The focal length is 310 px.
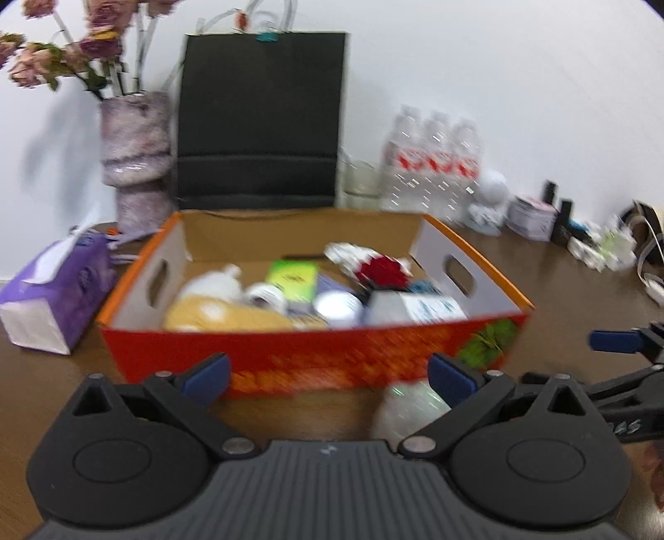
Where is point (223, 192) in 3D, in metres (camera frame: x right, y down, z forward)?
(-0.166, -0.134, 0.451)

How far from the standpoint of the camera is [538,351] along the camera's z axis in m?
0.279

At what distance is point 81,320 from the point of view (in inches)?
9.39

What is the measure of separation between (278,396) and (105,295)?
0.250 meters

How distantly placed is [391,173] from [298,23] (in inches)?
13.31

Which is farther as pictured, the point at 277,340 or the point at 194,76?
the point at 194,76

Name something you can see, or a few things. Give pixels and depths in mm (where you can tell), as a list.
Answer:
- cardboard box (291, 357): 192 mm
- wooden table (560, 291): 404 mm
- purple tissue pack (54, 287)
- black bag (262, 121): 412 mm
- white plush toy (216, 283): 263 mm
- green packet (293, 278): 322 mm

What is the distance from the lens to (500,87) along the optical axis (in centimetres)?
51.0

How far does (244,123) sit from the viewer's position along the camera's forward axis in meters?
0.409

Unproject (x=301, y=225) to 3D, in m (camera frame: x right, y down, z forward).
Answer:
(-0.037, -0.066, 0.390)

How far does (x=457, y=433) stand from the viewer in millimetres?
62

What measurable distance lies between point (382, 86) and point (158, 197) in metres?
0.452

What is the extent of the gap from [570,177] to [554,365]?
0.677 metres

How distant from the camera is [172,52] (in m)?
0.406

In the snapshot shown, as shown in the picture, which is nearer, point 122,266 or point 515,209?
point 122,266

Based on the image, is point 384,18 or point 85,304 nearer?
point 85,304

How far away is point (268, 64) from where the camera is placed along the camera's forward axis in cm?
37.5

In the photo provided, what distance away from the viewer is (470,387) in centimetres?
9.7
